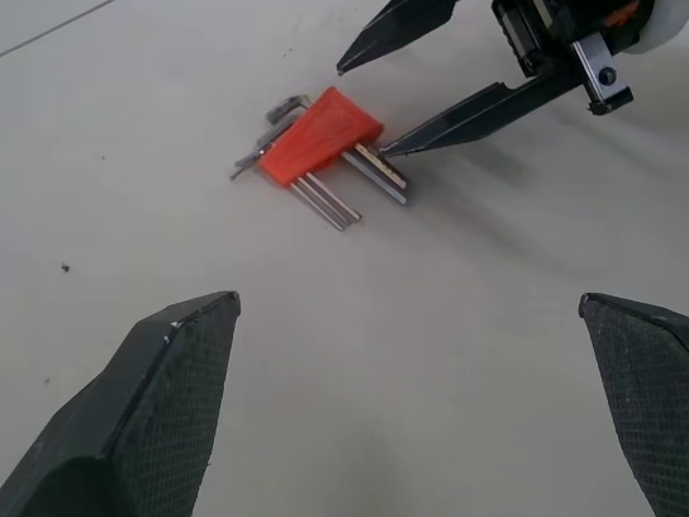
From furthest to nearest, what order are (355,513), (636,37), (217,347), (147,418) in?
(636,37) → (355,513) → (217,347) → (147,418)

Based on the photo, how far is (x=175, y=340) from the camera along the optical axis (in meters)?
0.072

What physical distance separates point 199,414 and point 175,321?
0.016 m

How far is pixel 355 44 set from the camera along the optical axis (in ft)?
0.632

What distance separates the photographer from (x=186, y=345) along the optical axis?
76 millimetres

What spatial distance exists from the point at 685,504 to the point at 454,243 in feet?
0.376

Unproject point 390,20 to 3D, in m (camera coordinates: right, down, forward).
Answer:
(0.017, -0.088, 0.185)

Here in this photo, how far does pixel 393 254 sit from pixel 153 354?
11.2 centimetres

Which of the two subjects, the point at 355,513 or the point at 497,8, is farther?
the point at 497,8

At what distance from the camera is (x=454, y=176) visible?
19.1cm

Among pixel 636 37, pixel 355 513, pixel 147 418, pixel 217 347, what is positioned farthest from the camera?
pixel 636 37

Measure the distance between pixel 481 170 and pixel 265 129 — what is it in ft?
0.285

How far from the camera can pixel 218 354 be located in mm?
91

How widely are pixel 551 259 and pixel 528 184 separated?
34mm

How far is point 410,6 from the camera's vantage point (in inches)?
7.20

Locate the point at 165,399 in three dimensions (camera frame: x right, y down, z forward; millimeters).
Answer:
(-24, 19, 68)

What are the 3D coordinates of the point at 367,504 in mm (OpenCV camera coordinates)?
(6, 59, 116)

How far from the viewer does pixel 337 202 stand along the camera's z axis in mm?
184

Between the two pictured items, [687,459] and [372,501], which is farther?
[372,501]

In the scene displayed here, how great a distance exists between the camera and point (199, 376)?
80mm

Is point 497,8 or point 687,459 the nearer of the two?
point 687,459

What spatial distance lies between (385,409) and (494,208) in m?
0.089

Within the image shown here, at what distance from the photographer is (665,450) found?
0.071 metres
